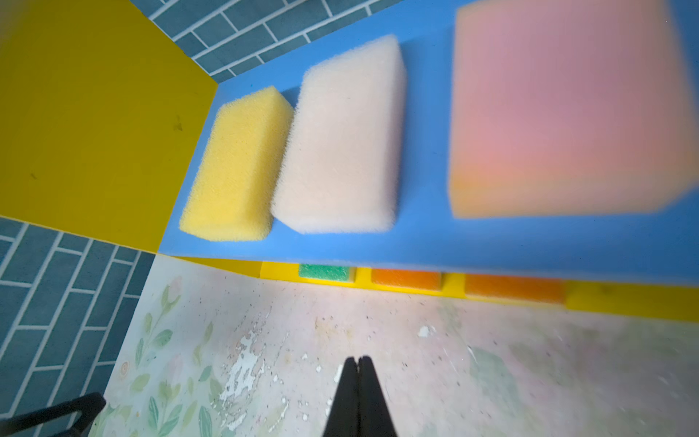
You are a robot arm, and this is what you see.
- Please say if the pink sponge at (576, 134) is on the left or right of the tool.
= right
- left or right for the yellow sponge at (226, 210)
= left
- If I want the fingers aimed exactly at the cream sponge at (336, 193), how do I shift them without going forward? I need it in centimetres. Digits only. Positive means left and up.
= 0.8, 4.4
